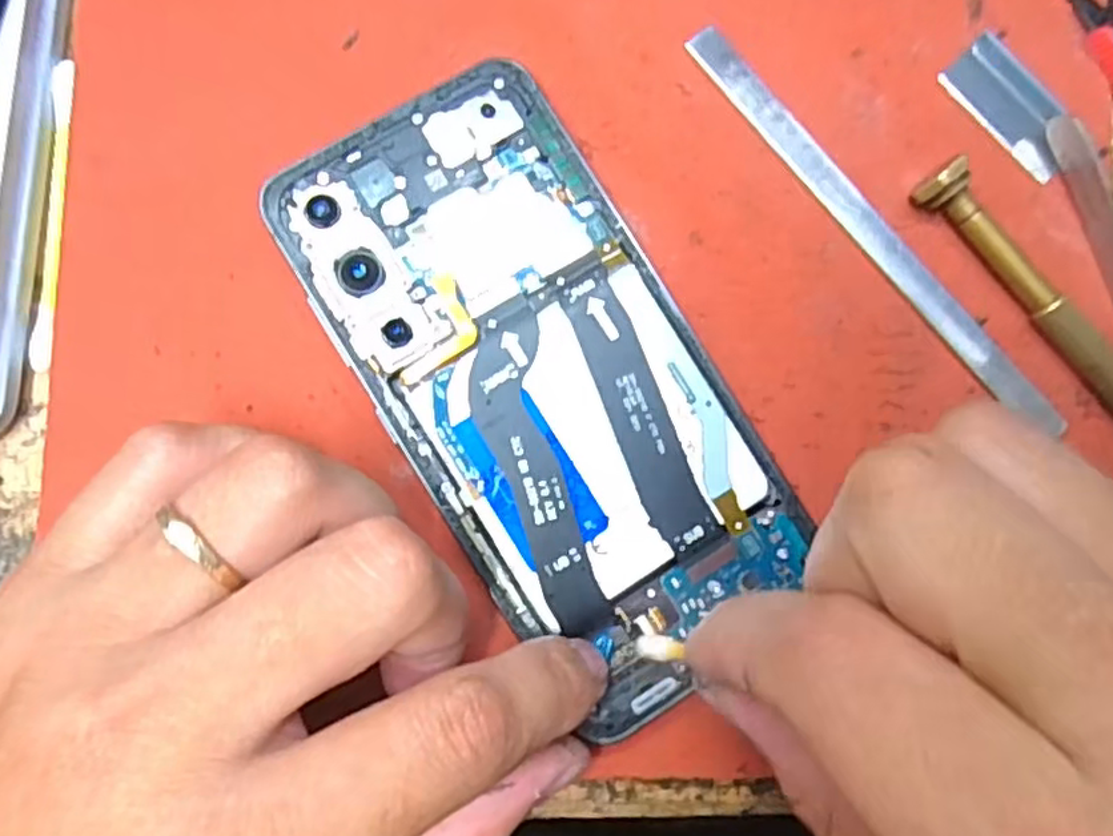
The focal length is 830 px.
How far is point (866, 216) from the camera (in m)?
0.20
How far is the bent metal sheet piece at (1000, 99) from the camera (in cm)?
20.7
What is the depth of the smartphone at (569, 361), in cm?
18.8
